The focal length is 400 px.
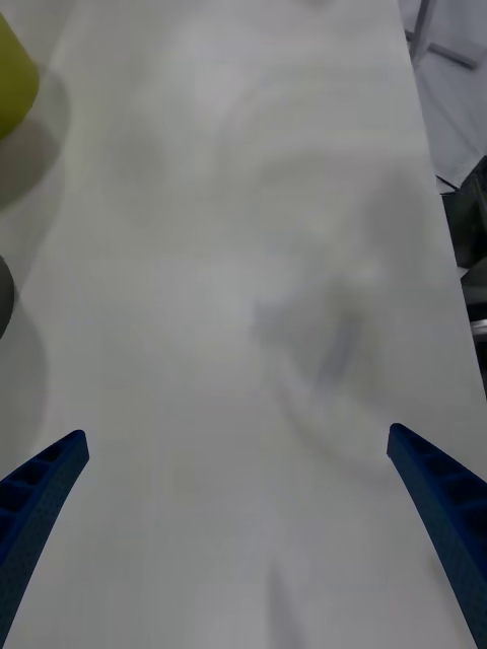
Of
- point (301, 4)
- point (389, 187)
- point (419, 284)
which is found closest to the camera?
point (419, 284)

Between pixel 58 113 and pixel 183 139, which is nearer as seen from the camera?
pixel 183 139

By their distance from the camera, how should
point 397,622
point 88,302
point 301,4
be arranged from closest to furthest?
point 397,622 < point 88,302 < point 301,4

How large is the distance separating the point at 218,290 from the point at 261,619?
26.7 centimetres

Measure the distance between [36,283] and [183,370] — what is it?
0.190 meters

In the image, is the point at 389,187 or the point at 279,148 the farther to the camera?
the point at 279,148

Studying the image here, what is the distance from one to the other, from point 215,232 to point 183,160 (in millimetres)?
94

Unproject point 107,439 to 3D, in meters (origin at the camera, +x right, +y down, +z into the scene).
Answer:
(-0.121, 0.101, 0.355)

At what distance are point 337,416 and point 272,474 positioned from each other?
0.070 metres

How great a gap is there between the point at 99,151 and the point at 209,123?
126 mm

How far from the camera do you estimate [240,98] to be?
1.380ft

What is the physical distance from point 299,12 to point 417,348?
0.387 metres

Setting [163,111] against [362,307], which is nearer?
[362,307]

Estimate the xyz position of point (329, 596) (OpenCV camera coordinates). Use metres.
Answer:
(0.064, 0.200, 0.292)

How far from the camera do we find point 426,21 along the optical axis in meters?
1.059

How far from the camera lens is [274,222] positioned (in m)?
0.377

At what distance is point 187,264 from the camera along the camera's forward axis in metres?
0.384

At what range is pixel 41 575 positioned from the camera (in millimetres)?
336

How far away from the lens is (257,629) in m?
0.296

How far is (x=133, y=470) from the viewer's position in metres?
0.344

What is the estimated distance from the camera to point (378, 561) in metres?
0.292

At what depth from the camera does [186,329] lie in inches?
14.45

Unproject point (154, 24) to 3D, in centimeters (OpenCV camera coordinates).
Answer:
(-10.5, -36.1, 47.2)
